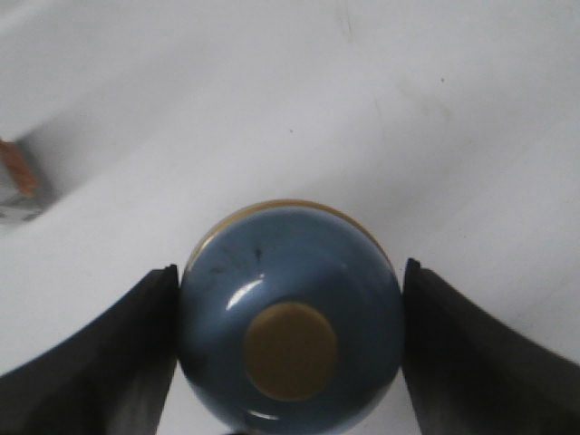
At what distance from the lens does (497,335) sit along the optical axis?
82 millimetres

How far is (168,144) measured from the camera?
0.695ft

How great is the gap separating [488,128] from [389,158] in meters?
0.051

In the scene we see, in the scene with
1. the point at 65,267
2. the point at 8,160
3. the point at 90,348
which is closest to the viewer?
the point at 90,348

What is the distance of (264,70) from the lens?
0.721 feet

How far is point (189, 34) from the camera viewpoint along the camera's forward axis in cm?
22.3

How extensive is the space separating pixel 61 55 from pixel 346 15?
0.142 m

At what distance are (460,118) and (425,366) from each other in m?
0.149

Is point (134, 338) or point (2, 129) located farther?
point (2, 129)

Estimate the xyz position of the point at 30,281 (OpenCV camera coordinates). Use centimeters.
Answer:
(-11.6, 3.7, 20.0)

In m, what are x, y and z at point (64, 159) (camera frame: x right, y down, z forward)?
(-0.106, -0.018, 0.210)

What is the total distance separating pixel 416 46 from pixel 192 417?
0.201 meters

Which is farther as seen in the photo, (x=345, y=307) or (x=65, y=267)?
(x=65, y=267)

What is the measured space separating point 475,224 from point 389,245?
0.042 meters

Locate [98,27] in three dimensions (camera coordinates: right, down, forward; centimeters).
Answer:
(-9.6, -8.4, 22.3)

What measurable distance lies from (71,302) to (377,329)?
15.5cm

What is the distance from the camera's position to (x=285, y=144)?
213 millimetres

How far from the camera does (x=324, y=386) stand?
0.092m

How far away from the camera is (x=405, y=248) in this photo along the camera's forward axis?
20.5 centimetres

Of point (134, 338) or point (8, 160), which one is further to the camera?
point (8, 160)

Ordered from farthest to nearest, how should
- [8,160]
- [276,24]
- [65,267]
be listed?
[276,24] > [65,267] > [8,160]

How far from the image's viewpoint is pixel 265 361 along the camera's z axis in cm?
9.0

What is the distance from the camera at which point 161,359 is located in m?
0.103
